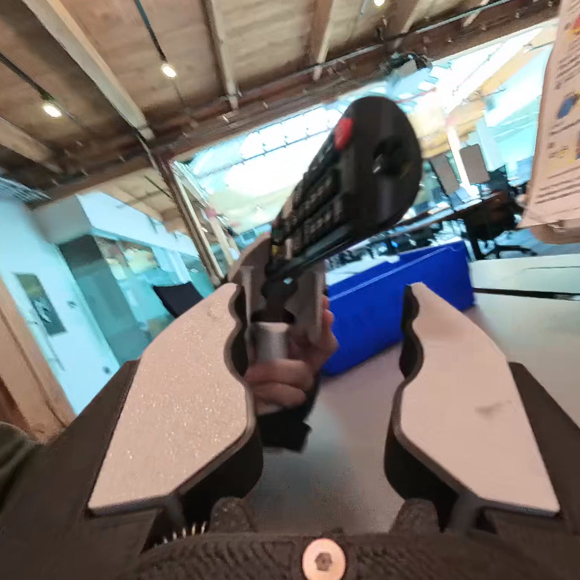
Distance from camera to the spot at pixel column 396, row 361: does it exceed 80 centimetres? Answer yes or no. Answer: no
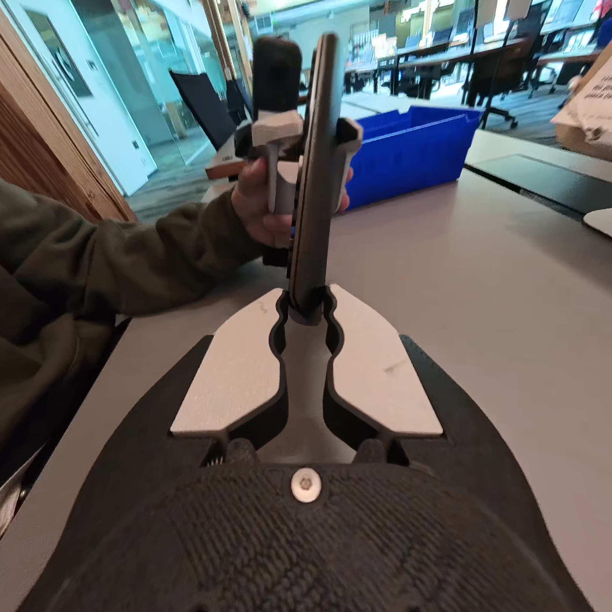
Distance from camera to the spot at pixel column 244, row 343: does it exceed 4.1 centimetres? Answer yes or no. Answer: yes
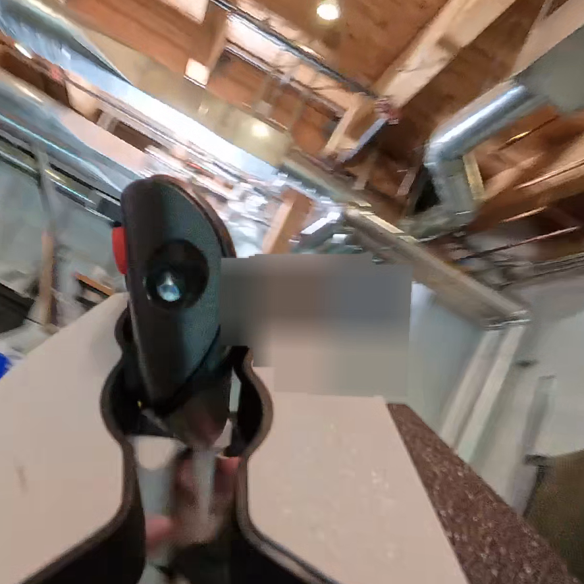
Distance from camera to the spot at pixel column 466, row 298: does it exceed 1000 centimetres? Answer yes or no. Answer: no
